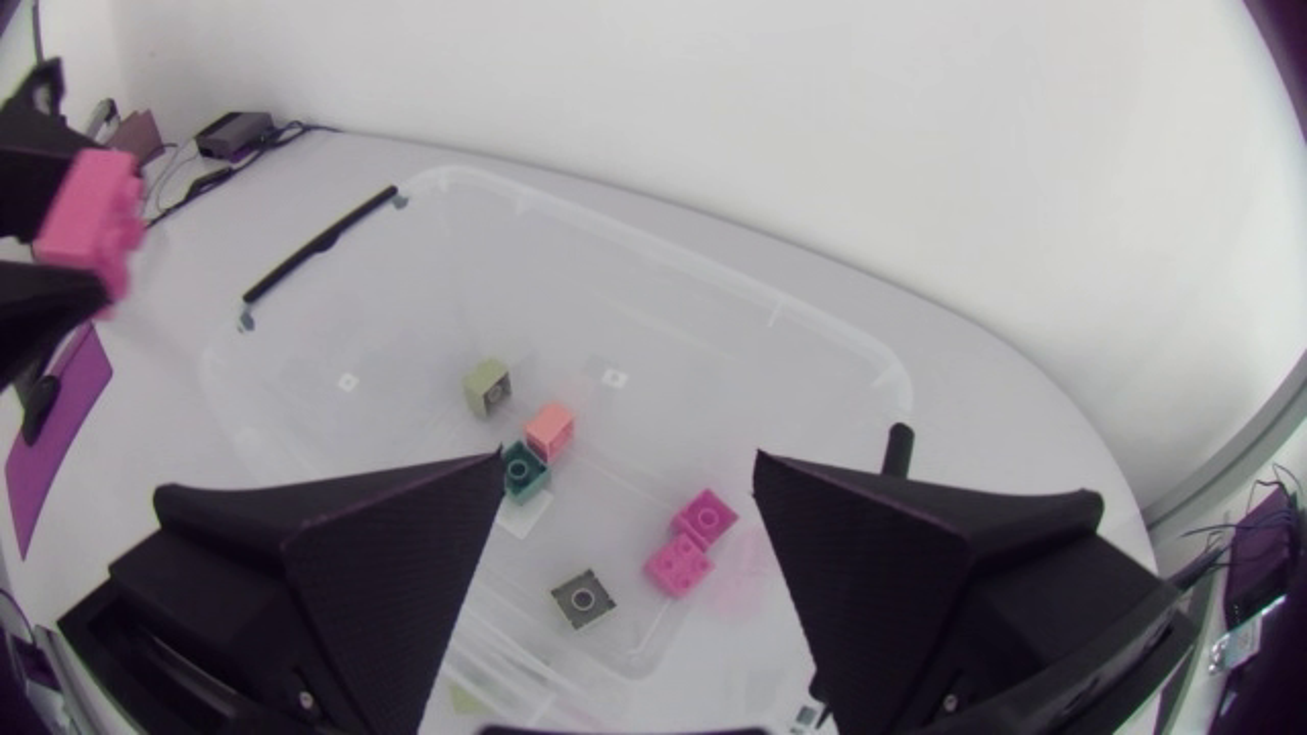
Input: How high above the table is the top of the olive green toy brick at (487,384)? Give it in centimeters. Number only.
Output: 3.3
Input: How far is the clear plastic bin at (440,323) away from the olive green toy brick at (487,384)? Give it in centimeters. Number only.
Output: 5.7
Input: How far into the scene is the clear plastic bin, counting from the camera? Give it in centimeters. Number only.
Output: 29.5
